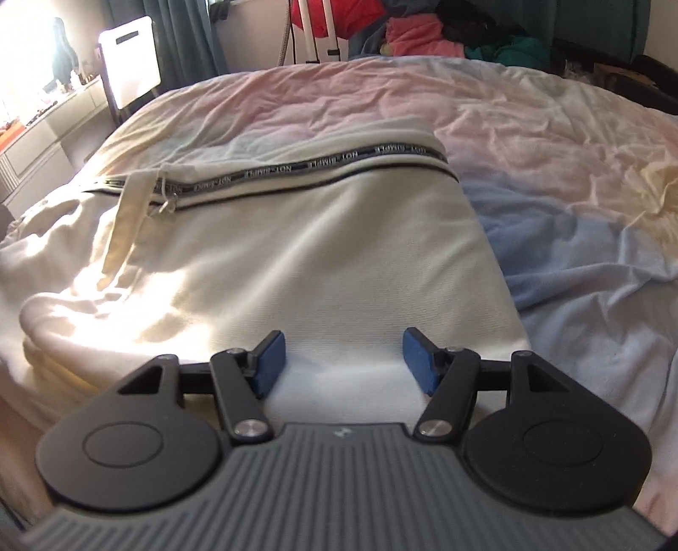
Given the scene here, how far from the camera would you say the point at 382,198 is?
21.3 cm

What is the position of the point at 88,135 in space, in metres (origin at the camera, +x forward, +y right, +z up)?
(1.205, -1.422, 0.715)

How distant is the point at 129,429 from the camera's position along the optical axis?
1.86 inches

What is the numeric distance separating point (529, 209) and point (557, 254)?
50 millimetres

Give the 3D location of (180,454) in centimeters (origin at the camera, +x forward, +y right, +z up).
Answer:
(4.5, -3.0, -3.5)

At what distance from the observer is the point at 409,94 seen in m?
0.40

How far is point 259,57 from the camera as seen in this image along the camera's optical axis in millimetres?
1403

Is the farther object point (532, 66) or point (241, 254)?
point (532, 66)

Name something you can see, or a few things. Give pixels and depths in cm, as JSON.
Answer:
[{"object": "bed", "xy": [551, 148], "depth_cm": 30.2}]

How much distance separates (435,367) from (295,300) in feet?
0.33

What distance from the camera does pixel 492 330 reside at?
6.14 inches

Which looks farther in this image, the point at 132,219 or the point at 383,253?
the point at 132,219

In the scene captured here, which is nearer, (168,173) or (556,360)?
(556,360)

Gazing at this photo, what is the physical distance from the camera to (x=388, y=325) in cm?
16.4

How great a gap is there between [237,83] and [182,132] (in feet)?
0.46

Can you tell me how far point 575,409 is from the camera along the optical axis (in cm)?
5.2

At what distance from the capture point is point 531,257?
0.675 feet

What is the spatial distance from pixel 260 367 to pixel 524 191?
273 millimetres
